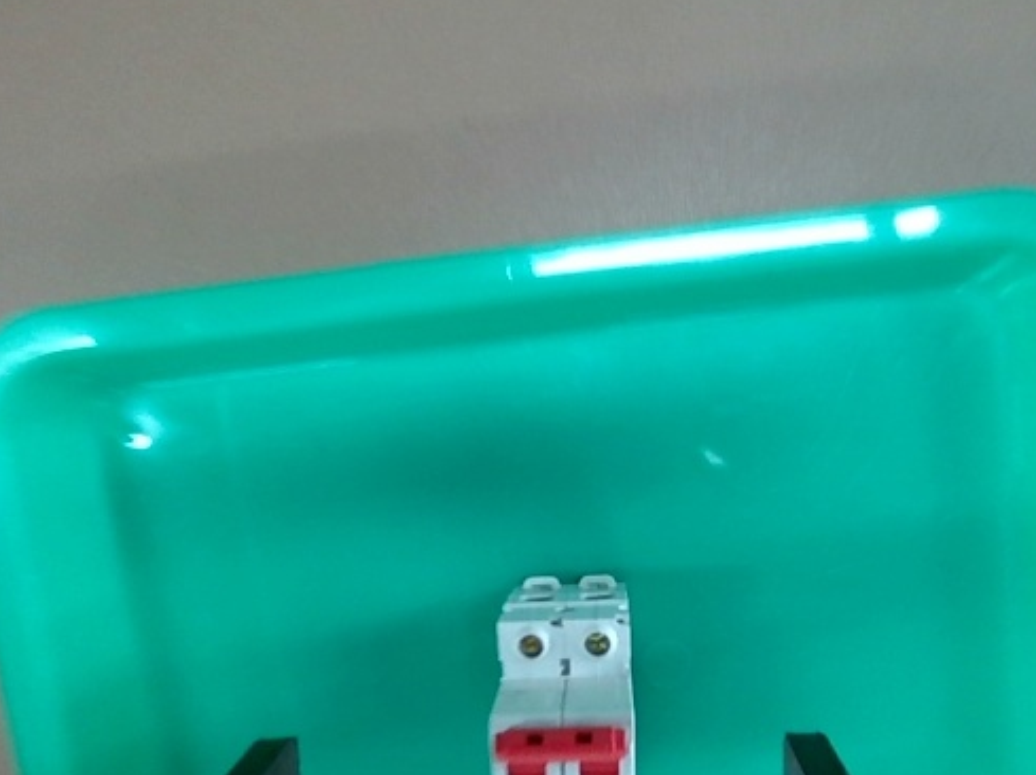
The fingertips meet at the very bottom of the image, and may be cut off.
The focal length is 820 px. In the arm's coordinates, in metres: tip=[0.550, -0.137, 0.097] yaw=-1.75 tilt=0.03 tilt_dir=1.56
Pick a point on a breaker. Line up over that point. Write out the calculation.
Breaker: at (560, 729)
Spot straight below the gripper: (558, 649)
Offset right in the image ≈ 0.002 m
Offset up in the image ≈ -0.012 m
Image right, in the arm's axes = (cos(yaw), sin(yaw)) = (cos(-1.75), sin(-1.75)) = (-0.178, -0.984)
Image up, in the arm's axes = (-sin(yaw), cos(yaw)) = (0.984, -0.178)
Move = offset right · image right + offset up · image up = 0.002 · (-0.178, -0.984) + (-0.012) · (0.984, -0.178) = (-0.012, 0.000) m
New position = tip + move = (0.550, -0.137) + (-0.012, 0.000) = (0.538, -0.137) m
Length of the move = √((-0.012)² + 0.000²) = 0.012 m
Lined up before the move (within 0.02 m)? 0.012 < 0.02, so yes
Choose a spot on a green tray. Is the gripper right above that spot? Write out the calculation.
Green tray: at (842, 433)
Spot straight below the gripper: (558, 649)
Offset right in the image ≈ 0.086 m
Offset up in the image ≈ 0.053 m
Image right, in the arm's axes = (cos(yaw), sin(yaw)) = (cos(-1.75), sin(-1.75)) = (-0.178, -0.984)
Image up, in the arm's axes = (-sin(yaw), cos(yaw)) = (0.984, -0.178)
Move = offset right · image right + offset up · image up = 0.086 · (-0.178, -0.984) + 0.053 · (0.984, -0.178) = (0.037, -0.094) m
New position = tip + move = (0.550, -0.137) + (0.037, -0.094) = (0.587, -0.231) m
Length of the move = √(0.037² + (-0.094)²) = 0.101 m
Lined up (within 0.02 m)? 0.101 ≥ 0.02, so no
